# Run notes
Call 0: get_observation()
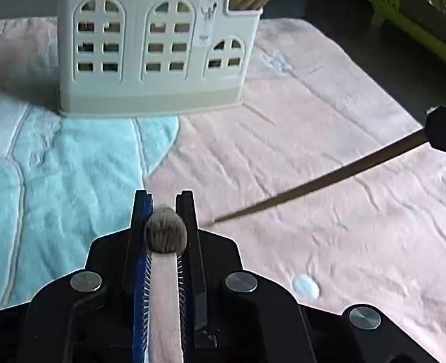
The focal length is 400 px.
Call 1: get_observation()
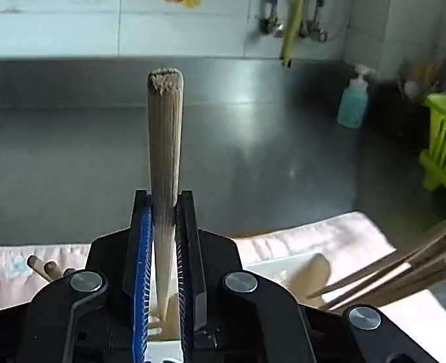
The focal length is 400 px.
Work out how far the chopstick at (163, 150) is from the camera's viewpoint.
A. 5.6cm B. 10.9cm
B. 10.9cm
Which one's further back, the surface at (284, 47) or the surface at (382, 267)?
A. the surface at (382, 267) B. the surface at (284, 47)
B. the surface at (284, 47)
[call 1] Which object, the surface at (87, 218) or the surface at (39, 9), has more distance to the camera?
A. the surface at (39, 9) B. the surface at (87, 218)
A. the surface at (39, 9)
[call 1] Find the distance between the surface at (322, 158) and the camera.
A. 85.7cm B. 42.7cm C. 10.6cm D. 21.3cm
A. 85.7cm
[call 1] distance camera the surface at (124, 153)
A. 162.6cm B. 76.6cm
B. 76.6cm
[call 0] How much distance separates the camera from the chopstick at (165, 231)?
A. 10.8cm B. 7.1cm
A. 10.8cm
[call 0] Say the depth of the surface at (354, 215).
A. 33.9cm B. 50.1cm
A. 33.9cm
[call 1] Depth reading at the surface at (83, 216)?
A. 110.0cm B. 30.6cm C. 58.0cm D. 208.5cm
C. 58.0cm
